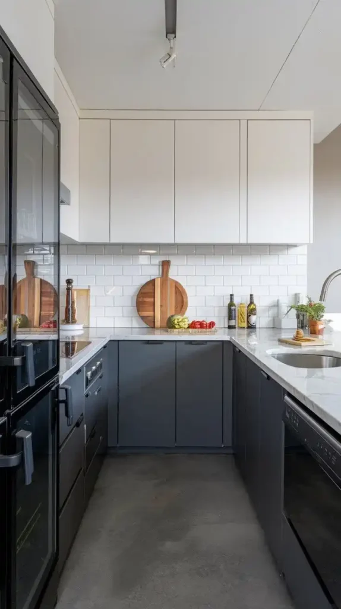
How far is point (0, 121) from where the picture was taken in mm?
1009

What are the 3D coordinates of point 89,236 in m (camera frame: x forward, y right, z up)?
(3.20, -0.62, 0.52)

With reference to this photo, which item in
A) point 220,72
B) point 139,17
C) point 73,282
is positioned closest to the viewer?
point 139,17

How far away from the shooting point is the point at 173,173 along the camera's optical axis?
3174mm

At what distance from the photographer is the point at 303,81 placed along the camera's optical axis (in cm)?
272

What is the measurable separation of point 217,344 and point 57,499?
1.66 metres

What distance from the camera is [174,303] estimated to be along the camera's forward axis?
3502mm

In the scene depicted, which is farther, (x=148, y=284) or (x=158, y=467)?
(x=148, y=284)

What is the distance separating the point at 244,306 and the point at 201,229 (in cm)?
76

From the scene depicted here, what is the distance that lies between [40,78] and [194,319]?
2258mm

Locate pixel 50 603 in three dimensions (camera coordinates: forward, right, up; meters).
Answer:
(1.47, -0.43, -1.06)

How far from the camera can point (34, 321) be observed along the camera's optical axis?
1.26 m

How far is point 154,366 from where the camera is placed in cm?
295

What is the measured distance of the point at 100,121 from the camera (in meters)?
3.18

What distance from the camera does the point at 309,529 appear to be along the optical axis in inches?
51.1

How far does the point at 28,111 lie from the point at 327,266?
3.28 metres

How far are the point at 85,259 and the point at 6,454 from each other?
2561mm

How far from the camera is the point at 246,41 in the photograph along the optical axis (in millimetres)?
2293

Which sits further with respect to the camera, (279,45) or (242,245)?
(242,245)

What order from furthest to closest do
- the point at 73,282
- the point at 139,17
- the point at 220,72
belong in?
the point at 73,282 → the point at 220,72 → the point at 139,17

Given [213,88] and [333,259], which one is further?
[333,259]

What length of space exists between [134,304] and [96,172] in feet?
3.62

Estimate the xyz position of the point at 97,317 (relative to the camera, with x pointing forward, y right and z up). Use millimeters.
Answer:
(3523, -622, -108)
